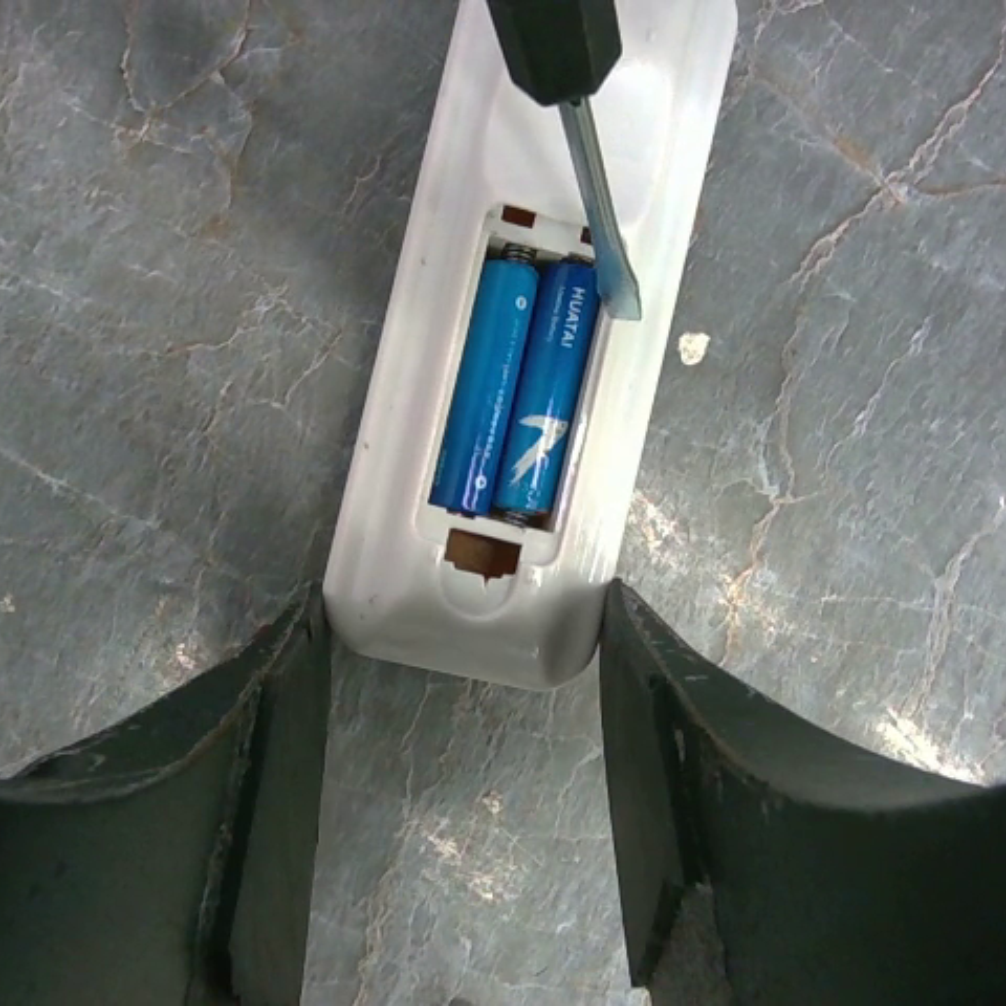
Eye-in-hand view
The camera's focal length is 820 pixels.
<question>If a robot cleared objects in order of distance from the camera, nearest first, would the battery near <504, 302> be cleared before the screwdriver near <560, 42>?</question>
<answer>no</answer>
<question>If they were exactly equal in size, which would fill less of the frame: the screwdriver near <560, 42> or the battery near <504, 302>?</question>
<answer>the battery</answer>
